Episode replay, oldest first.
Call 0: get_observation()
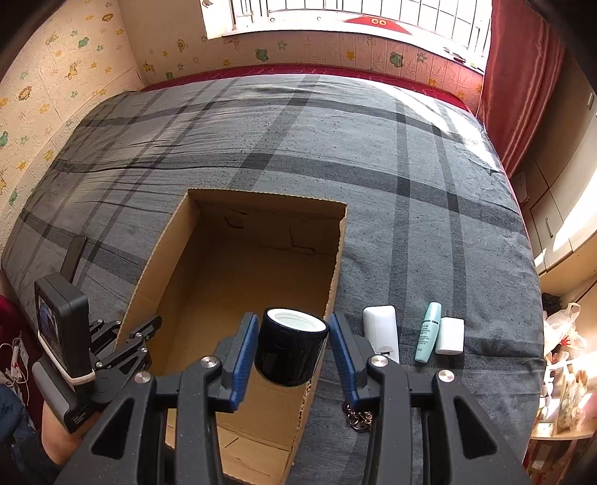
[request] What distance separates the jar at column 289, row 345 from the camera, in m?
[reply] 0.107 m
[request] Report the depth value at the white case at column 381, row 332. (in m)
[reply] 0.274 m
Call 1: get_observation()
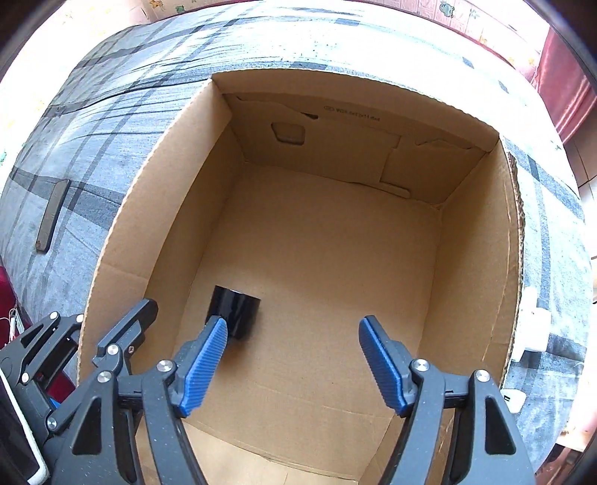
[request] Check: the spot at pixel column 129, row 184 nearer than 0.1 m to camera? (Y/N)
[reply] N
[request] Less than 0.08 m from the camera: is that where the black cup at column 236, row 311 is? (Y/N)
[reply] N
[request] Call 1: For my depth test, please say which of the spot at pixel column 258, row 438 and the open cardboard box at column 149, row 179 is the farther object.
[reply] the spot at pixel column 258, row 438
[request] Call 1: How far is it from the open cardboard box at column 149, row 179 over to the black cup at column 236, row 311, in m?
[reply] 0.112 m
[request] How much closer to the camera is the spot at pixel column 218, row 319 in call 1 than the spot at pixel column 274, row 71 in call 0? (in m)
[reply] 0.717 m
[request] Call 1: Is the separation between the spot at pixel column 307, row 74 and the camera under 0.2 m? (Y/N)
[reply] Y
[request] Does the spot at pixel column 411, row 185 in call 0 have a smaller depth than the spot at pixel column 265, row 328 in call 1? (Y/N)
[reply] N
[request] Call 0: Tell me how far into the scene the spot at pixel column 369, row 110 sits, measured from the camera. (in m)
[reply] 0.538 m
